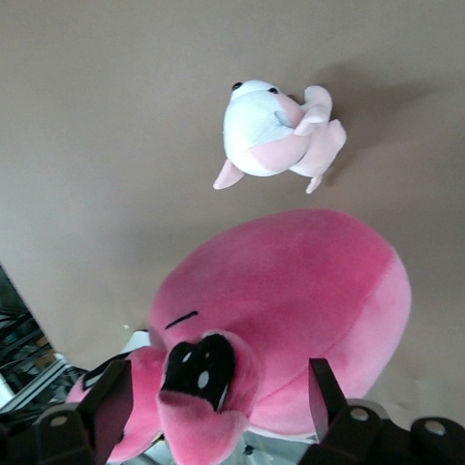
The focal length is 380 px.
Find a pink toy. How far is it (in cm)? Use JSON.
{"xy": [294, 286], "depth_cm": 18.0}
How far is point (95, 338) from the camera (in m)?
1.285
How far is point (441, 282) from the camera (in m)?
0.567
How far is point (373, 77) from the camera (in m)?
0.479
